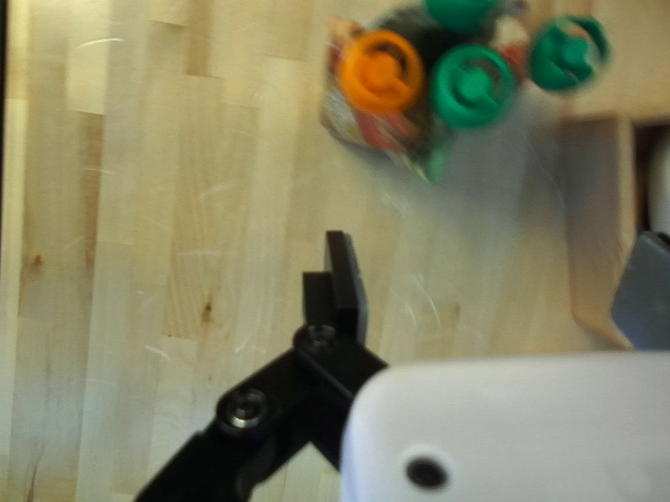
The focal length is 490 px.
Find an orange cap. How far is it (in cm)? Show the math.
Location: (381, 69)
Endpoints: (339, 78), (422, 64)
Span in pixels = sqrt((422 - 339)**2 + (78 - 64)**2) = 84 px
True span ~ 3.4 cm
Depth = focal length * true span / span in pixels = 490 * 3.4 / 84 = 19.8 cm
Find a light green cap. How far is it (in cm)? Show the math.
Location: (472, 79)
Endpoints: (450, 50), (491, 121)
Span in pixels = sqrt((491 - 450)**2 + (121 - 50)**2) = 82 px
True span ~ 3.3 cm
Depth = focal length * true span / span in pixels = 490 * 3.3 / 82 = 19.7 cm
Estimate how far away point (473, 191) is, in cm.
36.3
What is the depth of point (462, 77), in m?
0.200
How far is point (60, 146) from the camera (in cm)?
35.9
